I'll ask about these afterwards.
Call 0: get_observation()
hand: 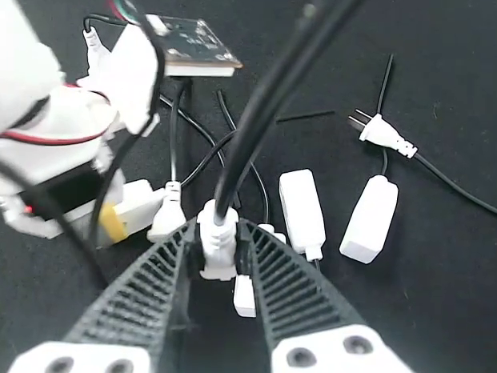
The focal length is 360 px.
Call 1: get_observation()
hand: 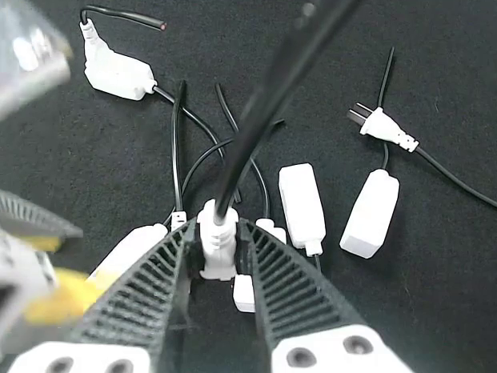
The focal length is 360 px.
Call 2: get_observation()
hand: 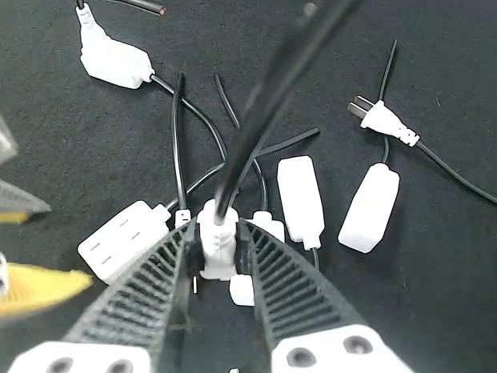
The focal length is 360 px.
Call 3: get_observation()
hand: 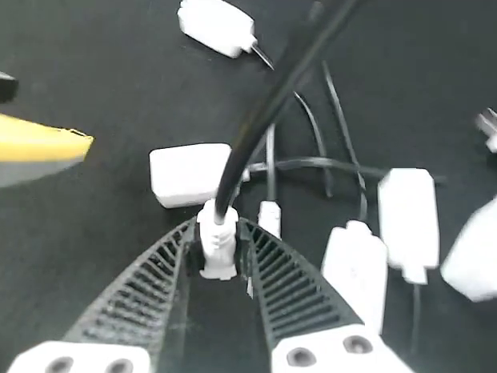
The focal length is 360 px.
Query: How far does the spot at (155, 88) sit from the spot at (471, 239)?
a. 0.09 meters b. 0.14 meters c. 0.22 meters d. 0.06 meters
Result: c
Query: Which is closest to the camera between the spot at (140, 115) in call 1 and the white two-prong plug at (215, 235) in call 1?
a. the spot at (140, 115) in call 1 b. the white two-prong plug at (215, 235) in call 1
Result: b
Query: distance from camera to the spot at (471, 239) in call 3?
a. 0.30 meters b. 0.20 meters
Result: b
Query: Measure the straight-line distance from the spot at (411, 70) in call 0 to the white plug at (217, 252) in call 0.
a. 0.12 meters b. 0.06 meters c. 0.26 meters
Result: c
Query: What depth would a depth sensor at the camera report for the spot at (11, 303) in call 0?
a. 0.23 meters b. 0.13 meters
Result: a
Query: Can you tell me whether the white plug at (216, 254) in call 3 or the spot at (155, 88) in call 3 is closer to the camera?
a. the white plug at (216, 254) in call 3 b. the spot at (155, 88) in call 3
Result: a
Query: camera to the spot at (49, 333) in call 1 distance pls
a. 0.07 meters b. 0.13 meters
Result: b
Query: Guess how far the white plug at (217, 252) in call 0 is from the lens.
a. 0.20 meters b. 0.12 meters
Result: b
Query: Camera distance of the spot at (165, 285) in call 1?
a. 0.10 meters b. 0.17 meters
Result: a
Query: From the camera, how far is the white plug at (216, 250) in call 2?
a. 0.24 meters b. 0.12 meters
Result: b
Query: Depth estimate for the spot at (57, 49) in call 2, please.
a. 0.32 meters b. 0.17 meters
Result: a
